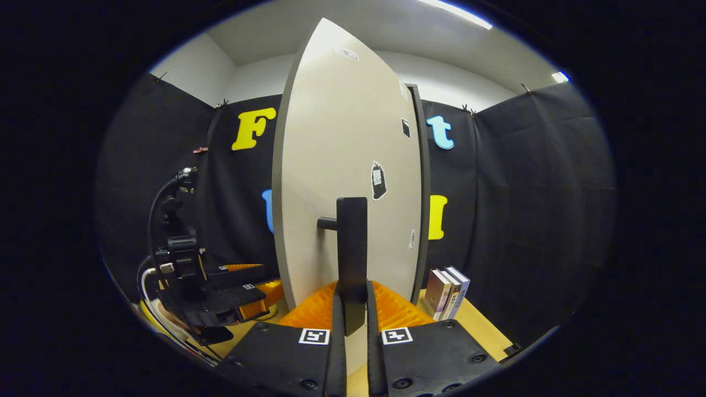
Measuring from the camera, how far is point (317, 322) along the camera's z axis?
77mm

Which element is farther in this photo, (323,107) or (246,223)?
(246,223)

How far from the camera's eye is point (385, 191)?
0.233m

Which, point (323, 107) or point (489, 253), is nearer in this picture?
point (323, 107)

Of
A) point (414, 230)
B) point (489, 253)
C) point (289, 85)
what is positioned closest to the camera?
point (289, 85)

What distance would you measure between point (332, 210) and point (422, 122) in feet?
1.203

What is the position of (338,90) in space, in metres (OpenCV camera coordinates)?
(-0.017, -0.139, 0.157)

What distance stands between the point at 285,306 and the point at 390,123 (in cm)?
81.5

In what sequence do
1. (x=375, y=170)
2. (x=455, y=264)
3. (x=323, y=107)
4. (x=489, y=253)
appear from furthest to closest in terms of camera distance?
(x=455, y=264) > (x=489, y=253) > (x=375, y=170) > (x=323, y=107)

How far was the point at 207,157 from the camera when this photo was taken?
0.787m

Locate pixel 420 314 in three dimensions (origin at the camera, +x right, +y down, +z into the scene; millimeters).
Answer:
(38, 73, 78)

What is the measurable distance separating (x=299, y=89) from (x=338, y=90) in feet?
0.192

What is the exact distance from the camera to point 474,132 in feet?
3.186

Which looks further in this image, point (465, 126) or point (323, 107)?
point (465, 126)

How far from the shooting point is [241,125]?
2.692 ft

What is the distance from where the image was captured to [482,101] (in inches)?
39.31

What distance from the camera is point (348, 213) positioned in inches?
4.61

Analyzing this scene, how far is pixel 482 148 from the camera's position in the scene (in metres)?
0.919

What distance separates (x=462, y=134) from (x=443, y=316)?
3.950 feet

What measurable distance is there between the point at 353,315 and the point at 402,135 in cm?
31.3

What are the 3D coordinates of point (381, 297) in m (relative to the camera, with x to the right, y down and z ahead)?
(0.019, 0.075, 0.107)

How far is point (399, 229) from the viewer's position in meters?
0.277

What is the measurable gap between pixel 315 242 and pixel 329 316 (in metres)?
0.068
